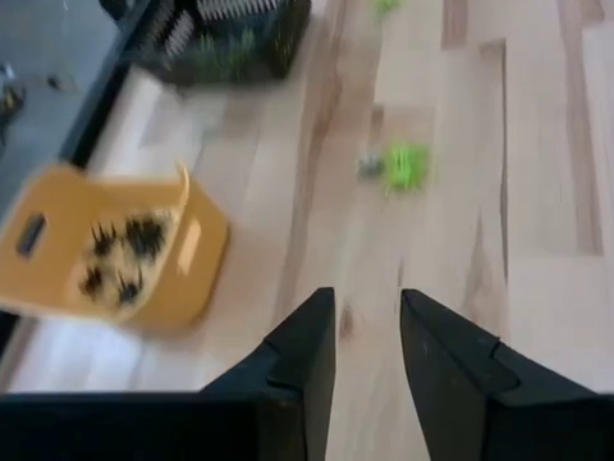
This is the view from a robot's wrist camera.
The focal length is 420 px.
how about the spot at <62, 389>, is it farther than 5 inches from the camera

yes

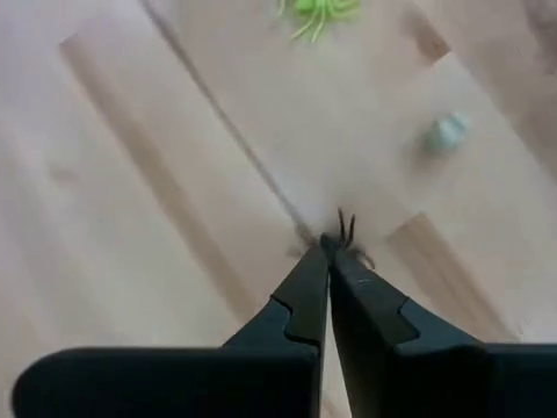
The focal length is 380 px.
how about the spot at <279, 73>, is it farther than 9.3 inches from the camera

no

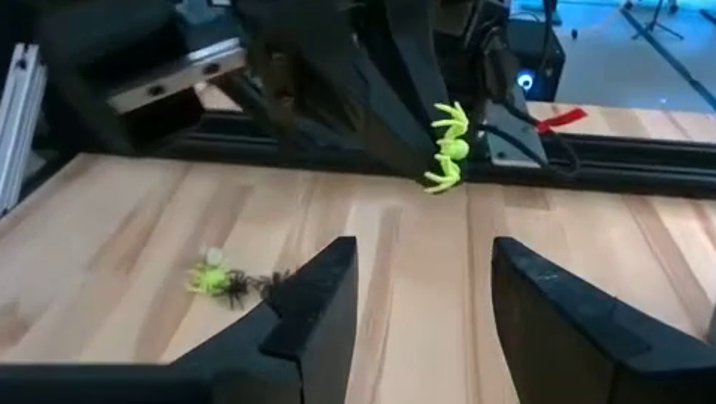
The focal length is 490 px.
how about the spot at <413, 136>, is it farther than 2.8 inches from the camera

yes

